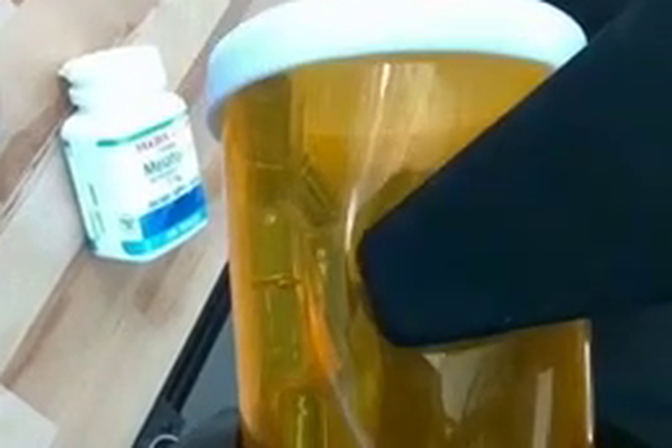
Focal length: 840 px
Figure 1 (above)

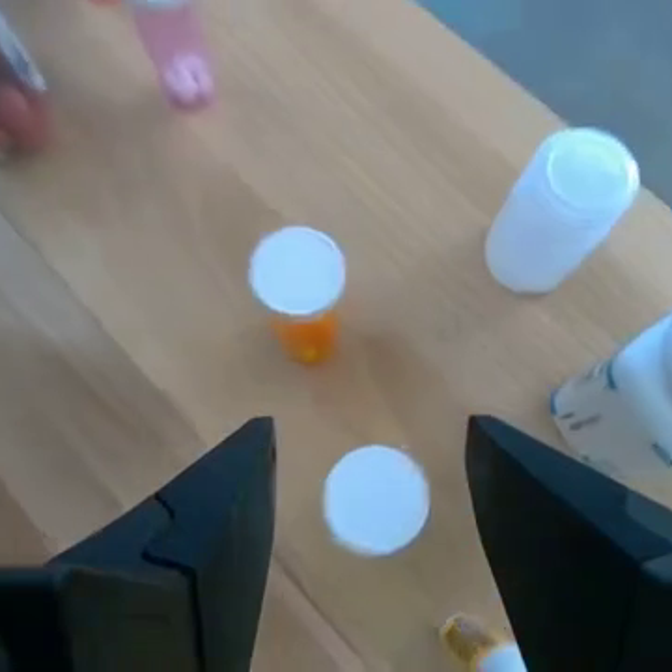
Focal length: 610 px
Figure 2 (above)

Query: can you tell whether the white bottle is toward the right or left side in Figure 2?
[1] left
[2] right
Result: 2
